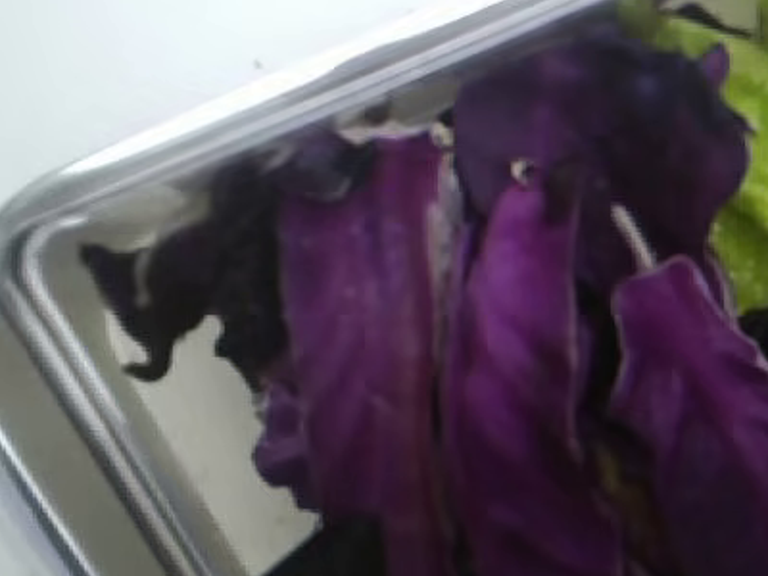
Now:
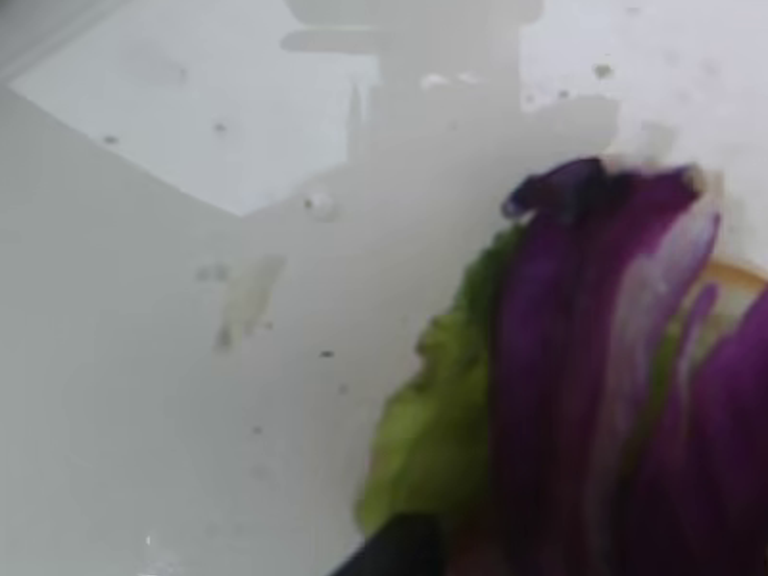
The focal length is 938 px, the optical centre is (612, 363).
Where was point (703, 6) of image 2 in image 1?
out of view
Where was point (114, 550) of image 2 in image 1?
out of view
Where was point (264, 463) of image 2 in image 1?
out of view
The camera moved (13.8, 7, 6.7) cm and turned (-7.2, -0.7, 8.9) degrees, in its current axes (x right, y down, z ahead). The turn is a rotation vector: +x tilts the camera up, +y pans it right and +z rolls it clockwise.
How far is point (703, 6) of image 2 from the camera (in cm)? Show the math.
In image 1: out of view, so can't triangulate
Depth by eye ≈ 14.3 cm
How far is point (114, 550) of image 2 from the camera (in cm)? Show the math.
In image 1: out of view, so can't triangulate
Depth by eye ≈ 16.0 cm
